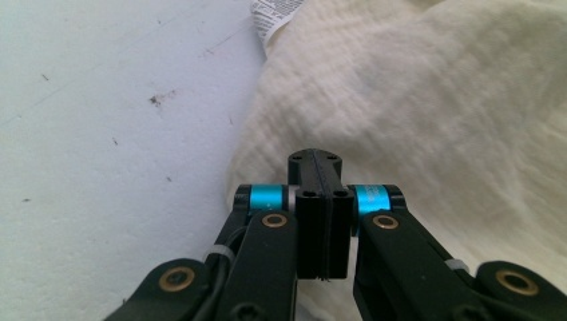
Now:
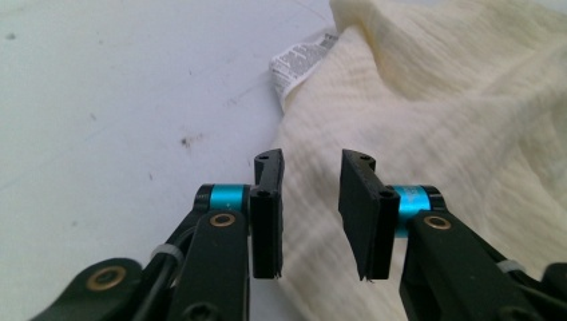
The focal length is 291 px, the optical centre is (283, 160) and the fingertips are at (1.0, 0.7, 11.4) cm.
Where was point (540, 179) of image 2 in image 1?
out of view
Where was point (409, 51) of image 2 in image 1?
out of view
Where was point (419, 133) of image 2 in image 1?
[430, 69]
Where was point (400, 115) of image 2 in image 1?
[408, 44]
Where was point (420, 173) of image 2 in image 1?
[429, 125]
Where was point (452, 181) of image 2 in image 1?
[471, 132]
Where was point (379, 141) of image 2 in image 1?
[376, 85]
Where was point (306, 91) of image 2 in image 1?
[287, 33]
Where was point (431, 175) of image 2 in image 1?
[443, 128]
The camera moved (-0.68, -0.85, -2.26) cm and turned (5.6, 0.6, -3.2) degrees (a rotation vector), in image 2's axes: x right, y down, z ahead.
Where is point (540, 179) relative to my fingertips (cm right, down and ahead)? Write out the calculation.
Match in image 1: out of view, so can't triangulate
Depth ≈ 16.6 cm
Right of the camera = (x − centre x) × depth / focal length = (540 − 283) × 16.6 / 291 = 14.7 cm
Down from the camera = (y − centre y) × depth / focal length = (179 − 160) × 16.6 / 291 = 1.1 cm
Offset = (right, down, depth) − fingertips = (14.7, 1.1, 16.6) − (1.0, 0.7, 11.4) = (13.7, 0.4, 5.2) cm
Between the fingers? no
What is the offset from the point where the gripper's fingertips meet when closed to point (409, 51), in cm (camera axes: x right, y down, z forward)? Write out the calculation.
Match in image 1: out of view, so can't triangulate
Depth ≈ 18.4 cm
Right of the camera = (x − centre x) × depth / focal length = (409 − 283) × 18.4 / 291 = 8.0 cm
Down from the camera = (y − centre y) × depth / focal length = (51 − 160) × 18.4 / 291 = -6.9 cm
Offset = (right, down, depth) − fingertips = (8.0, -6.9, 18.4) − (1.0, 0.7, 11.4) = (7.0, -7.6, 7.0) cm
Between the fingers? no
